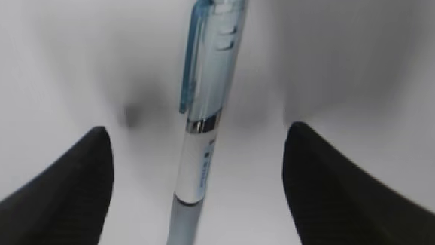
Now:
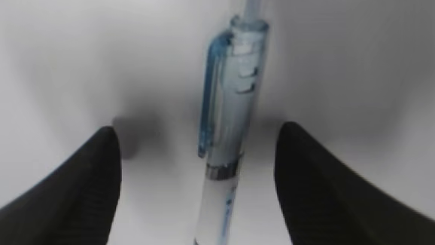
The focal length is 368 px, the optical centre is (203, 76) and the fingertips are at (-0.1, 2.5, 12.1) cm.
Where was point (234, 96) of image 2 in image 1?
[214, 52]
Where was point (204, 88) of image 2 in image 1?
[187, 47]
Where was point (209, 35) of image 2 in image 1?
out of view
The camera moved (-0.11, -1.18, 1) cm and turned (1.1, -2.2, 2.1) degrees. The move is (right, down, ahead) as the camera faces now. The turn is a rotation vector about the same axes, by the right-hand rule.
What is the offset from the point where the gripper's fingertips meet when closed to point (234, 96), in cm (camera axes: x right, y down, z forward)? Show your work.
Match in image 1: (214, 52)
Lens distortion: small
Without the rotation = (214, 52) rotated by (-1.1, 2.2, -2.1) degrees = (227, 58)
Shift in y = 58 − 96 = -38 px
Pixels from centre = 58 − 76 = -18 px
Depth = (focal length × move down − pixels from centre × move ahead) / shift = (368 × (-1.18) − (-18) × 1) / (-38) = (-434.24 − (-18)) / (-38) = -416.24 / (-38) = 11.0 cm
Right of the camera = (x − centre x) × depth / focal length = (234 − 203) × 11.0 / 368 = 0.9 cm
Down from the camera = (y − centre y) × depth / focal length = (96 − 76) × 11.0 / 368 = 0.6 cm
From the fingertips = (right, down, depth) − fingertips = (0.9, 0.6, 11.0) − (-0.1, 2.5, 12.1) = (1.0, -1.9, -1.1) cm
Between the fingers? no
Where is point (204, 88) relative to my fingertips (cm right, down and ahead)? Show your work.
Match in image 1: (187, 47)
Lens distortion: small
Without the rotation = (187, 47) rotated by (-1.1, 2.2, -2.1) degrees = (200, 54)
Shift in y = 54 − 88 = -34 px
Pixels from centre = 54 − 76 = -22 px
Depth = (focal length × move down − pixels from centre × move ahead) / shift = (368 × (-1.18) − (-22) × 1) / (-34) = (-434.24 − (-22)) / (-34) = -412.24 / (-34) = 12.1 cm
Right of the camera = (x − centre x) × depth / focal length = (204 − 203) × 12.1 / 368 = 0.0 cm
Down from the camera = (y − centre y) × depth / focal length = (88 − 76) × 12.1 / 368 = 0.4 cm
From the fingertips = (right, down, depth) − fingertips = (0.0, 0.4, 12.1) − (-0.1, 2.5, 12.1) = (0.1, -2.1, 0.0) cm
Between the fingers? no
